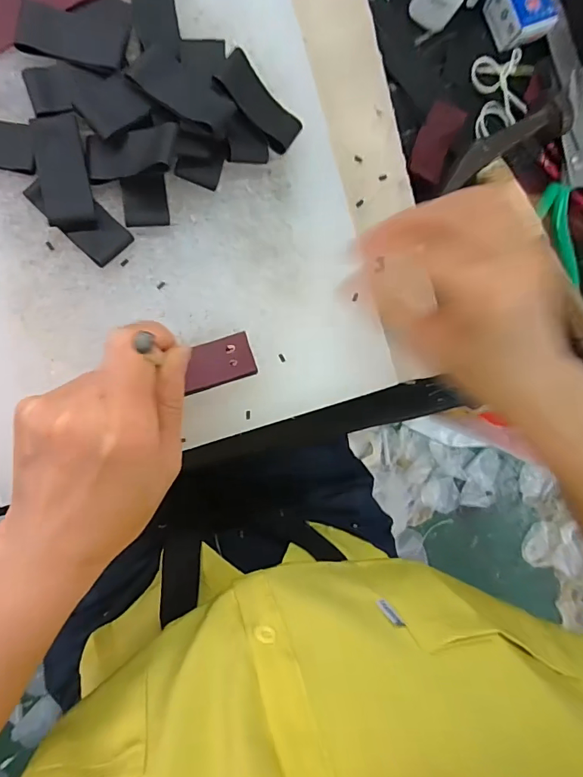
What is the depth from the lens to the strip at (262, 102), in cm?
27.5
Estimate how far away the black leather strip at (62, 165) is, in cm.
25.8
